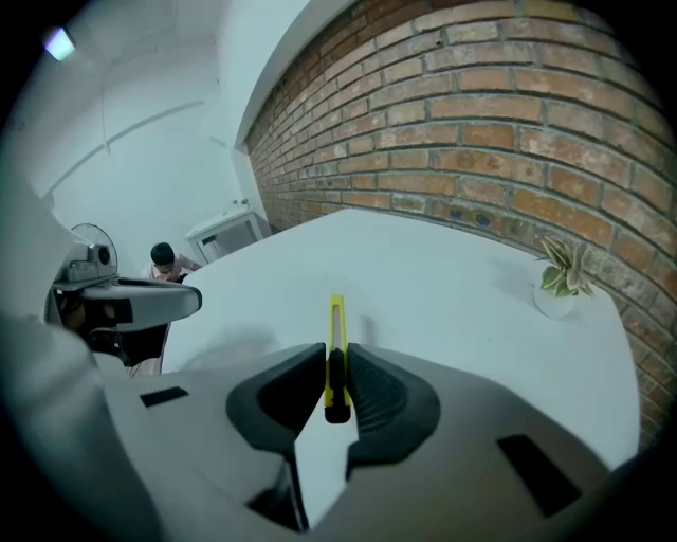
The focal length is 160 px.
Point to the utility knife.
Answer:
[335, 340]

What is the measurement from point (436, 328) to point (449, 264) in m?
0.136

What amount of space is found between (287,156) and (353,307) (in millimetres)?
995

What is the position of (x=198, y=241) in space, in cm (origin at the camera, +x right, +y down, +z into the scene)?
(-103.5, -19.9, 93.6)

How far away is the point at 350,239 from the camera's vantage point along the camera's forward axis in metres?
0.370

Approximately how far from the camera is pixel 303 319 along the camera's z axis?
20.0 cm

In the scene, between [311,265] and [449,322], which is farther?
[311,265]

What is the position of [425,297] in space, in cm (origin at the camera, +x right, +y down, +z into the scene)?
(11.2, 3.8, 19.3)

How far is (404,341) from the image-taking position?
15.3 centimetres

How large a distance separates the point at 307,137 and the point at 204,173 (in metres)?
1.610

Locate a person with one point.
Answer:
(164,256)

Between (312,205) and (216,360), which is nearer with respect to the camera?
(216,360)

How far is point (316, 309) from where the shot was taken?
8.30 inches

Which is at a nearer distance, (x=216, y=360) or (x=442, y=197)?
(x=216, y=360)

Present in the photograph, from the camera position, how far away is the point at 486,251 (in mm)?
244

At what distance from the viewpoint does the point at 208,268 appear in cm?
36.7

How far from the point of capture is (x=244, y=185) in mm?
1591

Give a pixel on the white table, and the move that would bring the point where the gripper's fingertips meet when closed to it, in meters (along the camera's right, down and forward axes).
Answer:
(443, 285), offset (0.155, -0.030, 0.097)

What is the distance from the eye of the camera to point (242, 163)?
1472 millimetres

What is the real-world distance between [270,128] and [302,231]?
956 millimetres
